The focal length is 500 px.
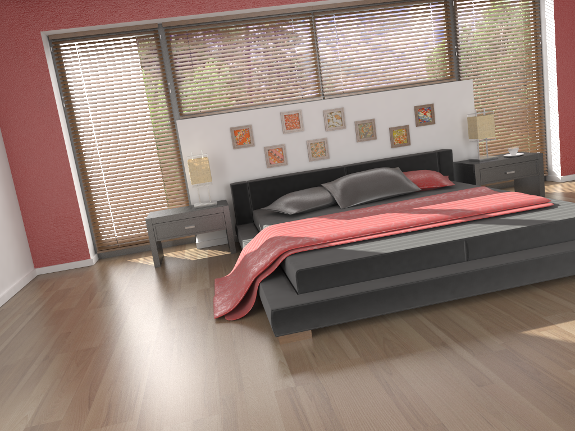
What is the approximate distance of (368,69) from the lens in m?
5.01

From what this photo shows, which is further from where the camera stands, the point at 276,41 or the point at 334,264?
the point at 276,41

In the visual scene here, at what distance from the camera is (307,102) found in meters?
4.67

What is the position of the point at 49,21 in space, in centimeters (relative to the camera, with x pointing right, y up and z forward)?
(-205, 167, 428)

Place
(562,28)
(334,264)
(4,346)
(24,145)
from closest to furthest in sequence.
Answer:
(334,264) < (4,346) < (24,145) < (562,28)

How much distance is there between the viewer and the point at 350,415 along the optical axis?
1.75 metres

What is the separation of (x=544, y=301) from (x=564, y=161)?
11.5ft

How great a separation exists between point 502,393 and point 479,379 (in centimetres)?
11

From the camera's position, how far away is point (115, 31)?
4524 millimetres

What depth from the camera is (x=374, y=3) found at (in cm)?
488

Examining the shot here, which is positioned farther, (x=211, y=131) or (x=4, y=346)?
(x=211, y=131)

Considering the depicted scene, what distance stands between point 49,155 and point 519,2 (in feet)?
16.2

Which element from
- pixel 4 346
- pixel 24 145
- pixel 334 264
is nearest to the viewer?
pixel 334 264

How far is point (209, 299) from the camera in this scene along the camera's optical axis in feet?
10.5

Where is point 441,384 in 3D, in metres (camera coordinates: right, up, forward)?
(0.57, -0.63, 1.86)

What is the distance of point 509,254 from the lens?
2.65m

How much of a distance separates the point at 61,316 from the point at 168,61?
2562 millimetres

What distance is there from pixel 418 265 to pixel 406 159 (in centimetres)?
231

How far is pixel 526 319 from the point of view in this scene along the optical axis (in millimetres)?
2296

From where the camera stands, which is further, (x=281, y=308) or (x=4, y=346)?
(x=4, y=346)

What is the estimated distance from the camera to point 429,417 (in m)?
1.68

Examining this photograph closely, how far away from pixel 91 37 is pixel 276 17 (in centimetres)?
172

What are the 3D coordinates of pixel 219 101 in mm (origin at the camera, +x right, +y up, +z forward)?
(-658, 1102, 4801)
